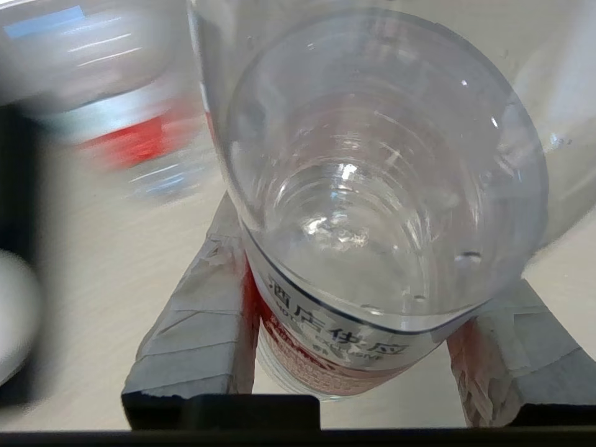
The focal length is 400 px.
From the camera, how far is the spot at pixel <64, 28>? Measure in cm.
around 32.7 cm

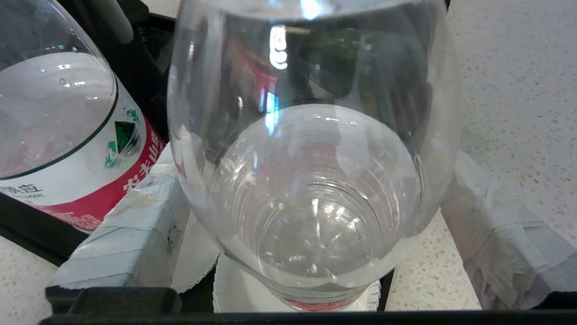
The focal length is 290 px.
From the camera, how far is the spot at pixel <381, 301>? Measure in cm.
around 17.9 cm

